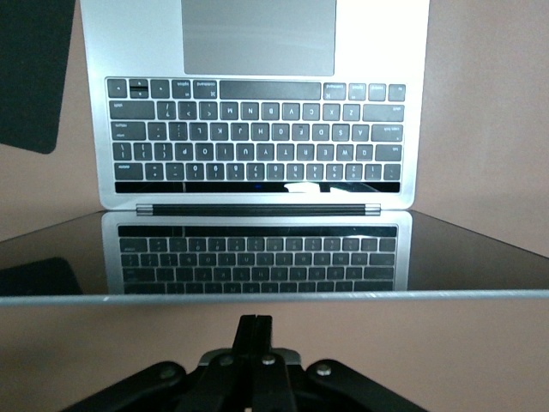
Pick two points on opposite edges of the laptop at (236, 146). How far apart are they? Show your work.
Real span ≈ 30.0 cm
Opposite edges: (95, 146), (417, 146)
Span in pixels = 417 - 95 = 322 px
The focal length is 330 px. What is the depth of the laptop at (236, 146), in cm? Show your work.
Distance = focal length × real span / span in pixels = 330 × 30.0 / 322 = 30.7 cm
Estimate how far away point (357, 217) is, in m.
0.323
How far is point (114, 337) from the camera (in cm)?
34.0
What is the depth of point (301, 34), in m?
0.294
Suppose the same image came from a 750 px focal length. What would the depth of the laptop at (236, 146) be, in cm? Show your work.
Distance = focal length × real span / span in pixels = 750 × 30.0 / 322 = 69.9 cm
